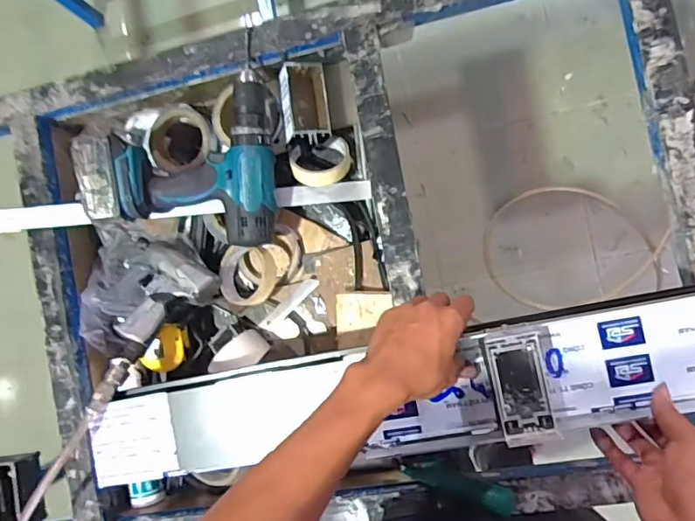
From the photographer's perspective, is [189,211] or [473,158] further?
[473,158]

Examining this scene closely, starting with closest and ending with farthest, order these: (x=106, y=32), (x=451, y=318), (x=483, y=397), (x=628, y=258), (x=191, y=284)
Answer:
1. (x=451, y=318)
2. (x=483, y=397)
3. (x=191, y=284)
4. (x=628, y=258)
5. (x=106, y=32)

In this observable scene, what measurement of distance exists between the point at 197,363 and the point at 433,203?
854 millimetres

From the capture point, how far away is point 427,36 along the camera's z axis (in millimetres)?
1394

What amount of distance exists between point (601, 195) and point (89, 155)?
46.92 inches

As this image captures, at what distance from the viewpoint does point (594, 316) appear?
544 millimetres

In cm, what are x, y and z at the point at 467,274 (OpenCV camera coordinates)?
(32.1, 3.6, 138.0)

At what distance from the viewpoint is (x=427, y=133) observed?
4.621ft

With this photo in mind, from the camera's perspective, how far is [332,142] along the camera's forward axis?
749 mm

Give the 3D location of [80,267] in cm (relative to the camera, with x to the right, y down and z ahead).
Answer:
(-39.4, 1.1, 76.1)

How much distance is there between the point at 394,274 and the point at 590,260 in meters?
0.891

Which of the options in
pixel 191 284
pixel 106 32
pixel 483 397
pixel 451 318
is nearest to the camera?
pixel 451 318

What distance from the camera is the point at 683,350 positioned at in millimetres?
527

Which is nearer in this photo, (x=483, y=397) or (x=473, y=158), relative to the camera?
(x=483, y=397)

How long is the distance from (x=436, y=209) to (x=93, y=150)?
36.96 inches

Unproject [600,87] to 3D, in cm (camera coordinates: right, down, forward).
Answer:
(64.2, -43.9, 130.9)

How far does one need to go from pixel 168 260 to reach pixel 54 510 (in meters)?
0.431

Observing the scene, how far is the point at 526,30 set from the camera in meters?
1.363

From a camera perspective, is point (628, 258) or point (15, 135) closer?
point (15, 135)

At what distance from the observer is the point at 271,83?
730 millimetres

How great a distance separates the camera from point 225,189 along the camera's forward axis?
676 millimetres

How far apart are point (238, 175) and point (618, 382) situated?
0.507m

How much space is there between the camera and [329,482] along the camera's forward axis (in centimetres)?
41.0
